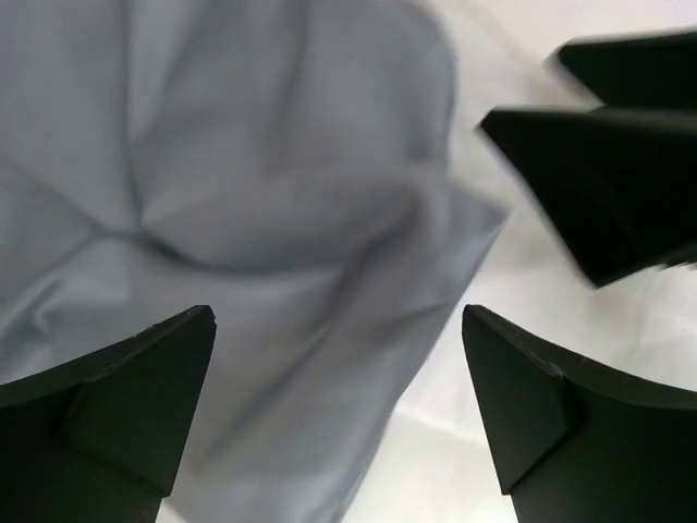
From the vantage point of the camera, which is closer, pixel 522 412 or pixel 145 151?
pixel 522 412

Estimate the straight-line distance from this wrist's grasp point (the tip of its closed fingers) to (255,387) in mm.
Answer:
119

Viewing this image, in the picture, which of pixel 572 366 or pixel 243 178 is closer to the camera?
pixel 572 366

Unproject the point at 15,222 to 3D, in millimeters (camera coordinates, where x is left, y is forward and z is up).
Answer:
(195, 245, 26)

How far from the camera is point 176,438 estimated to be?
0.119 metres

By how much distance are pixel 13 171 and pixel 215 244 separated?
0.409 ft

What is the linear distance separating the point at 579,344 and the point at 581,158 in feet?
0.565

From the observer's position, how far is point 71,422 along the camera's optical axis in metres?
0.075

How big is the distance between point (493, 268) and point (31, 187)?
28.2 centimetres

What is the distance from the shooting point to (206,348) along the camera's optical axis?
0.475 feet

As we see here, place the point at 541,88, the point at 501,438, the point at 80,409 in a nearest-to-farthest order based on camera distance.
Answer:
the point at 80,409, the point at 501,438, the point at 541,88

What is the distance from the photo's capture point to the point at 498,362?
11.1 centimetres

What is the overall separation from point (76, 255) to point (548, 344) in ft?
0.824

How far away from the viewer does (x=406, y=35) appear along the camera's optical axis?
23.7cm

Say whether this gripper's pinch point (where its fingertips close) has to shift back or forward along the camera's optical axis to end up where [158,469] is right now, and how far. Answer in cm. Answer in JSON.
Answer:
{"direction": "back", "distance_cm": 4.2}

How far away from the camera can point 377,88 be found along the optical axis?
244 millimetres

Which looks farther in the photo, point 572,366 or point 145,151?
point 145,151

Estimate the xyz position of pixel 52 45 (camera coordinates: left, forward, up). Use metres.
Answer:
(0.171, 0.241, 0.127)

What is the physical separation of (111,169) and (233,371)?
0.456 feet

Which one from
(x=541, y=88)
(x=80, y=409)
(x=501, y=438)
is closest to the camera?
(x=80, y=409)

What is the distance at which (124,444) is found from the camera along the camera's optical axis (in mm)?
92

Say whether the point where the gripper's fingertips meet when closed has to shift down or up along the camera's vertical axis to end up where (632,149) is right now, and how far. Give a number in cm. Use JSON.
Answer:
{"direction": "up", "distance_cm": 5.4}

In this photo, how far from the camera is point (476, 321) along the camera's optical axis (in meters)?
0.130

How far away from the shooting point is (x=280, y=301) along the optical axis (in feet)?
0.808

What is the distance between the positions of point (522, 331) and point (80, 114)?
0.269 m

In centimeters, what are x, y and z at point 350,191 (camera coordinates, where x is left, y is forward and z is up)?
(0.1, 23.8, 4.3)

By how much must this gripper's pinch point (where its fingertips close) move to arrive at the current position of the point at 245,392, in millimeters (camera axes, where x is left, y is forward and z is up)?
(55, 94, -55)
